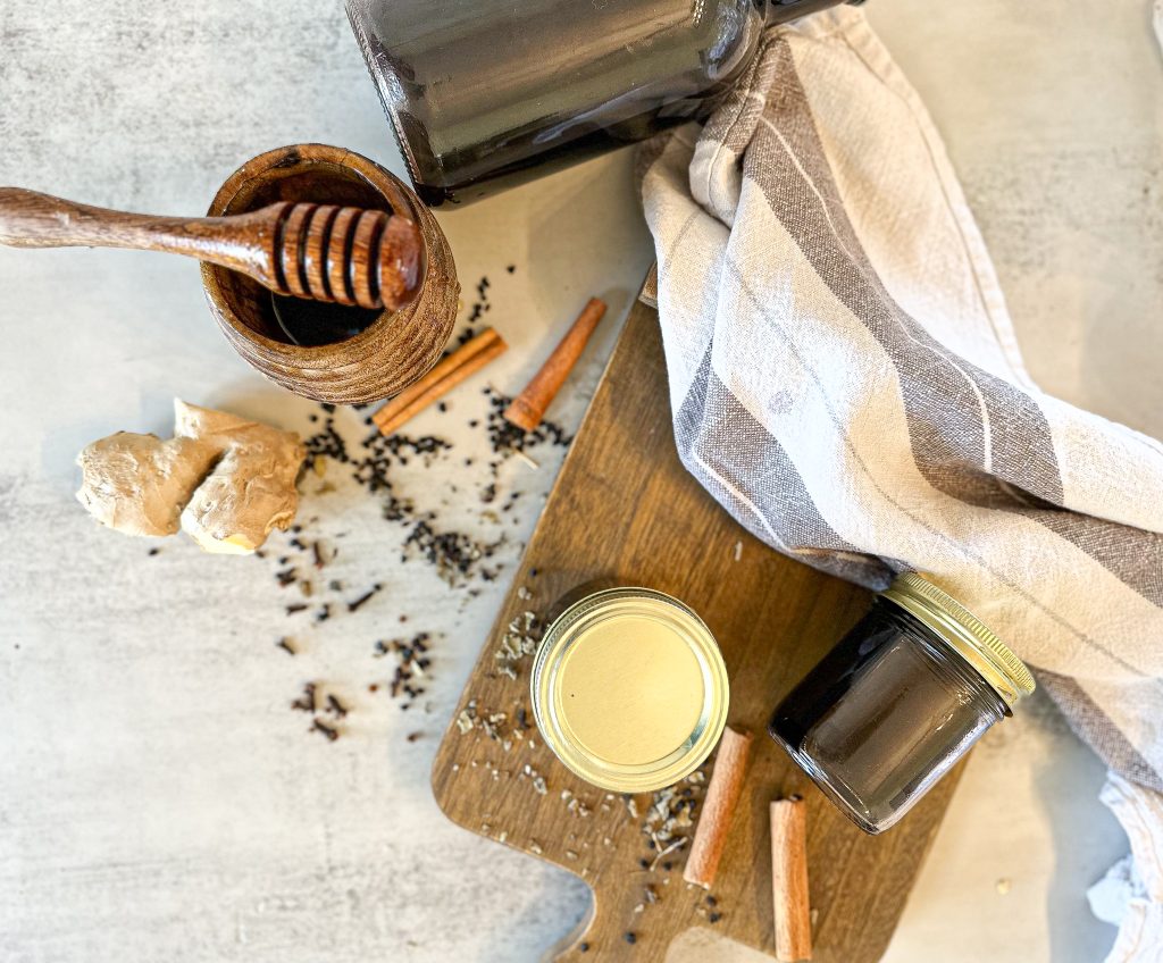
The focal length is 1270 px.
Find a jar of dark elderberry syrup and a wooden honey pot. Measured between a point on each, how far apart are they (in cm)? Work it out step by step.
Jar of dark elderberry syrup: pixel (898, 703), depth ≈ 45.3 cm
Wooden honey pot: pixel (332, 328), depth ≈ 45.3 cm
Offset across the image ≈ 24.2 cm
Depth offset = 45.3 - 45.3 = 0.0 cm
Total distance = sqrt(offset across the image^2 + depth offset^2) = sqrt(24.2^2 + 0.0^2) = 24.2 cm
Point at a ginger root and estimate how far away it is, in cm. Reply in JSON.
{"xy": [195, 480], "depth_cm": 48.5}
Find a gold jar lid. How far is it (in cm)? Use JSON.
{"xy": [630, 688], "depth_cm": 47.6}
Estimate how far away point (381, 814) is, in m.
0.52
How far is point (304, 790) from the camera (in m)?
0.52
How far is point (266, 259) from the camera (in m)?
0.37
